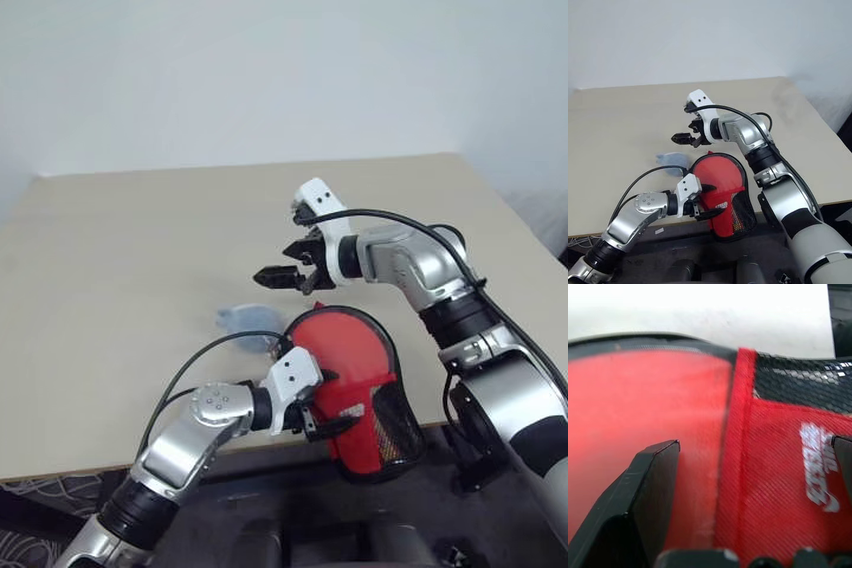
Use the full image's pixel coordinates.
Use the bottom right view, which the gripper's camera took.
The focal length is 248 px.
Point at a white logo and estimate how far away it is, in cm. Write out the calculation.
Pixel: (820, 467)
Endpoints: (804, 469), (836, 465)
Apparent size = √((836 - 804)² + (469 - 465)²) = 32 px
Physical size ≈ 1.4 cm
Distance = focal length × physical size / apparent size = 248 × 1.4 / 32 = 10.8 cm
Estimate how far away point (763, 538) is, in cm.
8.6
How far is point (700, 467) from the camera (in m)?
0.102
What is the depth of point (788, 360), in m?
0.134
